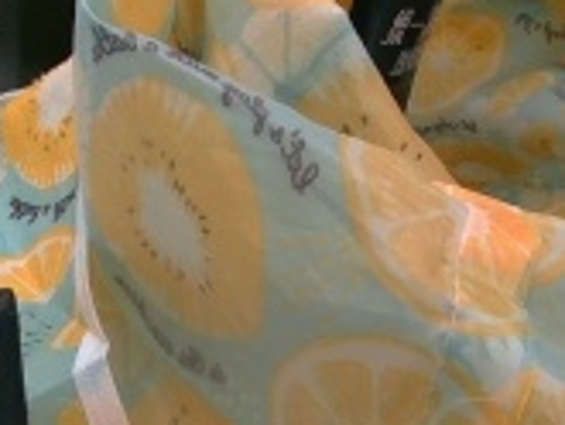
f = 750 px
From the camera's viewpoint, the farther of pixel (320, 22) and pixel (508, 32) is pixel (508, 32).
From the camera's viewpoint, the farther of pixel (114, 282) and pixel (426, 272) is pixel (114, 282).
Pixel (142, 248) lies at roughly 0.143 meters from the camera.
